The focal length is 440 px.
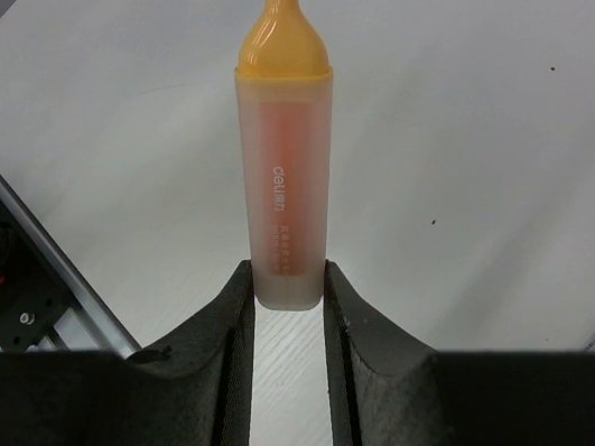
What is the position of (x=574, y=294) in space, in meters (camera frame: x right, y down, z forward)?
(0.164, 0.042, 0.259)

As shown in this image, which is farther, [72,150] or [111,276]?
[72,150]

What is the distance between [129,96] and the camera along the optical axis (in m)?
0.407

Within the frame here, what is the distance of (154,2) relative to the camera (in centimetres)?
43.5

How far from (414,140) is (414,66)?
0.062 m

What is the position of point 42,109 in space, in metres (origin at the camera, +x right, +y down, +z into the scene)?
(-0.260, -0.116, 0.438)

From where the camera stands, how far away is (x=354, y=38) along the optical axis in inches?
13.91

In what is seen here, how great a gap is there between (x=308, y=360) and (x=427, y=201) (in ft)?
0.439

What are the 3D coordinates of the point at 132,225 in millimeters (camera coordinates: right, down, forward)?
(-138, 2, 364)

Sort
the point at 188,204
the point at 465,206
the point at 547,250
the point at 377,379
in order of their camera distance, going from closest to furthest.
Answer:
the point at 377,379 < the point at 547,250 < the point at 465,206 < the point at 188,204

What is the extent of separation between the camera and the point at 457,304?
0.906 feet

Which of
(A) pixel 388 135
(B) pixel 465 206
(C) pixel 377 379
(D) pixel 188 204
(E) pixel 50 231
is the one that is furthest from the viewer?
(E) pixel 50 231

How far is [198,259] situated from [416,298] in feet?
0.535

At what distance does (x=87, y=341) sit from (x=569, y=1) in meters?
0.444

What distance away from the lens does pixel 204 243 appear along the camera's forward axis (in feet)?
1.116

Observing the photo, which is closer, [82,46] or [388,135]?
[388,135]

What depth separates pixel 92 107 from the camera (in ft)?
1.369

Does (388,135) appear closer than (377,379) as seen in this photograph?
No

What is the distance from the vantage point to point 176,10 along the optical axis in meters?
0.422

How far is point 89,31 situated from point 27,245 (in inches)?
9.16

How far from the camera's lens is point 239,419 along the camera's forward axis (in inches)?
3.74

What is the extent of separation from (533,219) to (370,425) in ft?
0.864

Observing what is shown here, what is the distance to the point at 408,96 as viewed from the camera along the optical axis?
325 millimetres
